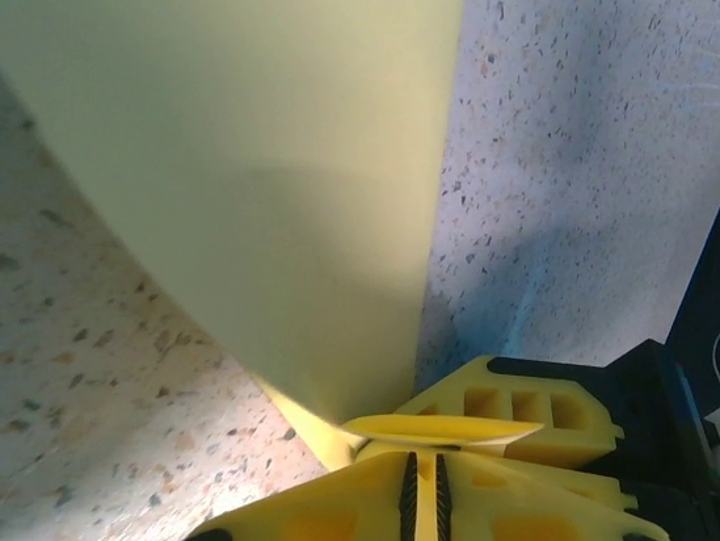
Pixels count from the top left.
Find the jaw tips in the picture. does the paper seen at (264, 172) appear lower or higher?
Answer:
The paper seen at (264, 172) is higher in the picture.
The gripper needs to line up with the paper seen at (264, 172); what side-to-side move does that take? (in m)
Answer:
0.028 meters to the left.
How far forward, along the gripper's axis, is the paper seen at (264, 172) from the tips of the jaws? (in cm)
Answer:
The paper seen at (264, 172): 1.8 centimeters.
